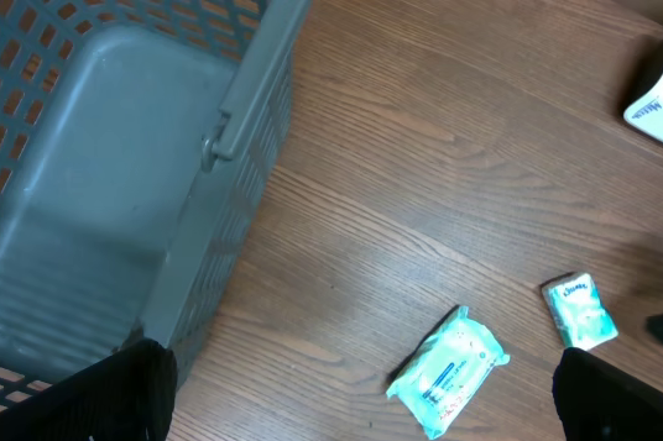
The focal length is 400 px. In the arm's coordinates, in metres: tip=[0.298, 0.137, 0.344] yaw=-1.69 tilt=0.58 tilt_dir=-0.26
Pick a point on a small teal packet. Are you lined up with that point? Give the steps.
Small teal packet: at (438, 382)
Where the gripper would land: (331, 291)
Gap right in the picture ≈ 0.112 m
Gap up in the picture ≈ -0.092 m
Picture right, in the arm's axes = (cos(yaw), sin(yaw)) = (cos(-1.69), sin(-1.69)) = (-0.119, -0.993)
Picture up, in the arm's axes = (-sin(yaw), cos(yaw)) = (0.993, -0.119)
Move = gap right × picture right + gap up × picture up = 0.112 × (-0.119, -0.993) + (-0.092) × (0.993, -0.119) = (-0.105, -0.100) m
New position = tip + move = (0.298, 0.137) + (-0.105, -0.100) = (0.193, 0.037) m
Length of the move = √((-0.105)² + (-0.100)²) = 0.145 m
Lined up (within 0.02 m)? 0.145 ≥ 0.02, so no
